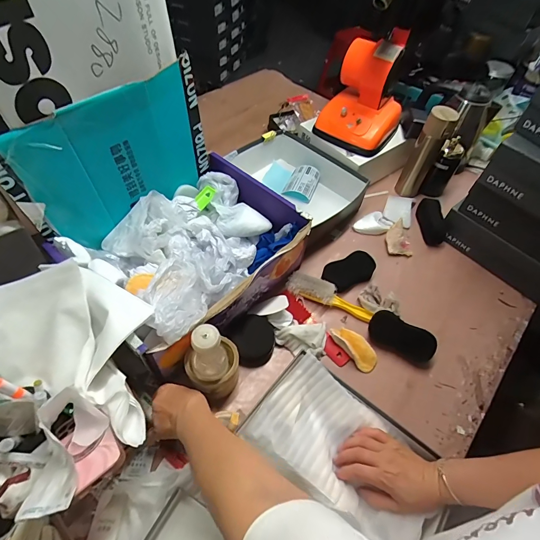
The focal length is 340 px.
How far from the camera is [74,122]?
50.2 centimetres

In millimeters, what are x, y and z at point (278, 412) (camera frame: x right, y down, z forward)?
(13, 217, 527)

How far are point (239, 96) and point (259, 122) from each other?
0.268m

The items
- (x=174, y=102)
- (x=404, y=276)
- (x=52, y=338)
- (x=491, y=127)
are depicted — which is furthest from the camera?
(x=491, y=127)

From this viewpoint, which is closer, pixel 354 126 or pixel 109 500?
pixel 109 500

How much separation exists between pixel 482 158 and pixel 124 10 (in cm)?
107.9

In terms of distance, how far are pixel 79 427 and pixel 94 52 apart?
520 millimetres

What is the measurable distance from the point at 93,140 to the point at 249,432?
0.506 metres

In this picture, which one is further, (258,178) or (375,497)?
(258,178)

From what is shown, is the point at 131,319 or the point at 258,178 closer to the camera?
the point at 131,319

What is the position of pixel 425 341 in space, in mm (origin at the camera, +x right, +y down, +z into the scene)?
(296, 135, 655)

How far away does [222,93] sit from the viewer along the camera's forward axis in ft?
4.049

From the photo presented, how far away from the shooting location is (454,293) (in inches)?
31.30

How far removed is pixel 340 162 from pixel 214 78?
1.731 m

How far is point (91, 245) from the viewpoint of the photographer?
2.187 feet

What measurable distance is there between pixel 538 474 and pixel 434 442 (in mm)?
206

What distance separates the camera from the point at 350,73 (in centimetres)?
84.7

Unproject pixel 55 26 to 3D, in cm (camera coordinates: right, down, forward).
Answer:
(-26.9, -30.6, 43.2)

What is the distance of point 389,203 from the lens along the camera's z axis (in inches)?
35.78

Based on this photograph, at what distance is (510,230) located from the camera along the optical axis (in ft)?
2.430

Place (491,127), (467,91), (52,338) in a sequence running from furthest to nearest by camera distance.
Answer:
(491,127), (467,91), (52,338)

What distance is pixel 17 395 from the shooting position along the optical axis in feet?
1.583

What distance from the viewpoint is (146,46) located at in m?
0.518
